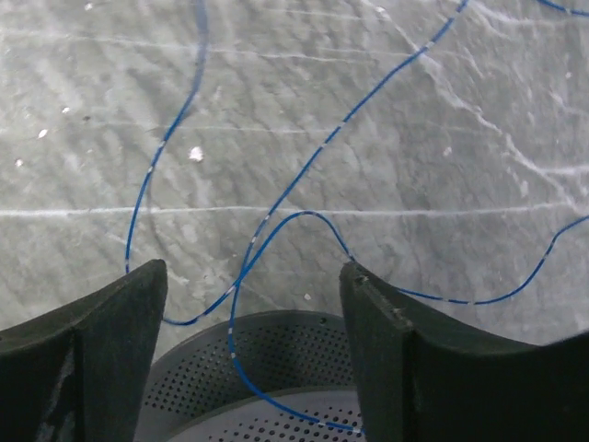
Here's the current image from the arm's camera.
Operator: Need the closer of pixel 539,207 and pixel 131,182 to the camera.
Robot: pixel 131,182
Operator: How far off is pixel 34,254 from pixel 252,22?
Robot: around 15.1 centimetres
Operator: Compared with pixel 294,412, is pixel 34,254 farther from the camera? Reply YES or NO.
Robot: YES
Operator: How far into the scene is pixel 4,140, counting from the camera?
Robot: around 16.9 centimetres
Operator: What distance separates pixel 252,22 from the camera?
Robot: around 17.8 centimetres
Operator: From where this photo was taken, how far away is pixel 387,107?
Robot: around 20.3 centimetres
